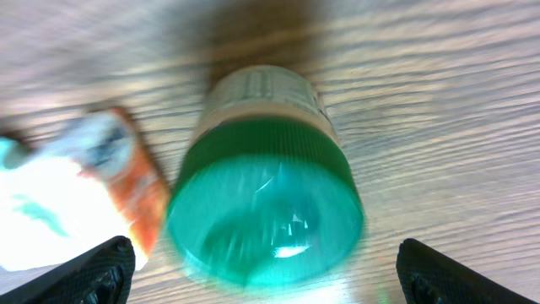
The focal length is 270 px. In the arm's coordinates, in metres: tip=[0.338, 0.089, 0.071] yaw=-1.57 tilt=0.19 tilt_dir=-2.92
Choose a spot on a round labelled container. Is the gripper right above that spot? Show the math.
Round labelled container: pixel (265, 227)
Where the gripper would land: (267, 251)
Offset right in the picture ≈ 0.000 m
Offset up in the picture ≈ 0.014 m
Picture right, in the arm's axes = (cos(yaw), sin(yaw)) = (cos(-1.57), sin(-1.57)) = (0.001, -1.000)
Picture up, in the arm's axes = (-sin(yaw), cos(yaw)) = (1.000, 0.001)
Move = offset right · picture right + offset up · picture up = 0.000 · (0.001, -1.000) + 0.014 · (1.000, 0.001) = (0.014, 0.000) m
Target = tip + move = (0.338, 0.089) + (0.014, 0.000) = (0.352, 0.089) m
Length of the move = √(0.014² + 0.000²) = 0.014 m
Lined up (within 0.02 m)? 0.014 < 0.02, so yes
